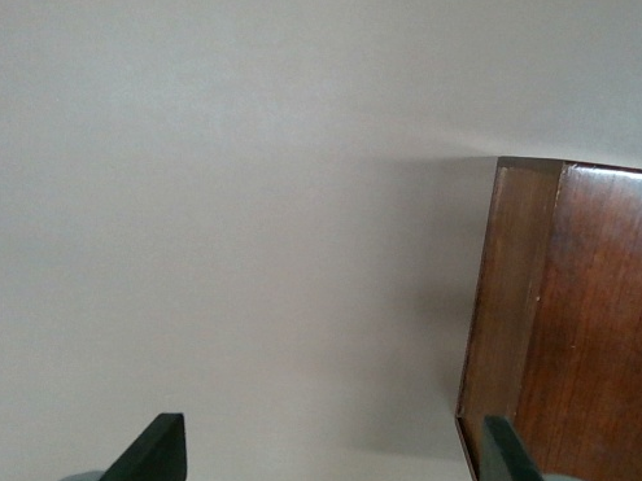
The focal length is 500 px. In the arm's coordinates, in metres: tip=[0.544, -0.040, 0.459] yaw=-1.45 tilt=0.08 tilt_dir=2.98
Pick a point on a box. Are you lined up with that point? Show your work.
Box: pixel (633, 337)
Where the gripper would land: (364, 242)
Gap right in the image: about 0.230 m
Gap up in the image: about -0.054 m
Image right, in the arm's axes = (cos(yaw), sin(yaw)) = (cos(-1.45), sin(-1.45)) = (0.121, -0.993)
Image up, in the arm's axes = (-sin(yaw), cos(yaw)) = (0.993, 0.121)
Move = gap right * image right + gap up * image up = 0.230 * (0.121, -0.993) + (-0.054) * (0.993, 0.121) = (-0.026, -0.235) m
Goal = tip + move = (0.544, -0.040) + (-0.026, -0.235) = (0.518, -0.275) m
Length of the move = sqrt((-0.026)^2 + (-0.235)^2) = 0.236 m
Lined up (within 0.02 m)? 0.236 >= 0.02, so no
